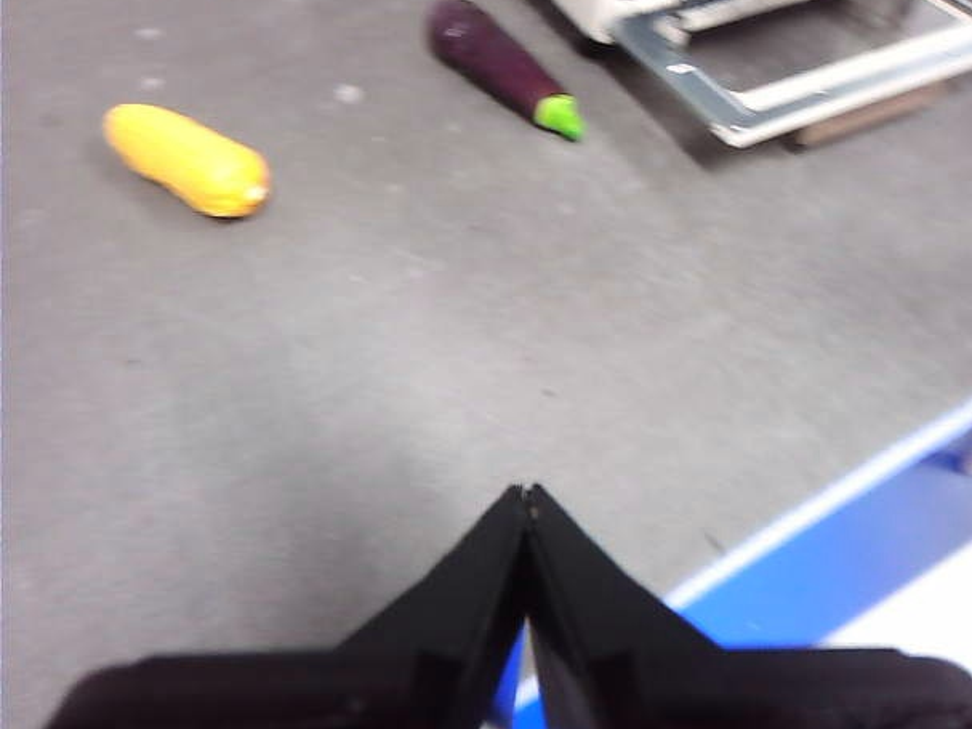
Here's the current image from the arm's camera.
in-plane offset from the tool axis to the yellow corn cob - 19 cm left, then 2 cm up
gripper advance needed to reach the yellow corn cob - 36 cm
